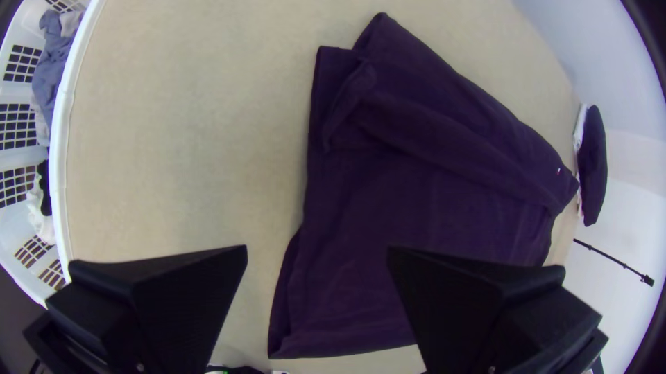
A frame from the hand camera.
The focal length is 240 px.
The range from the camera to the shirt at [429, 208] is 24 centimeters.
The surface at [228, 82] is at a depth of 17 centimeters.
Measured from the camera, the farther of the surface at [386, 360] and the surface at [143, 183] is the surface at [386, 360].
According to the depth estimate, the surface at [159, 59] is 15 centimeters from the camera.
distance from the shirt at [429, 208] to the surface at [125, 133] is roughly 31 centimeters
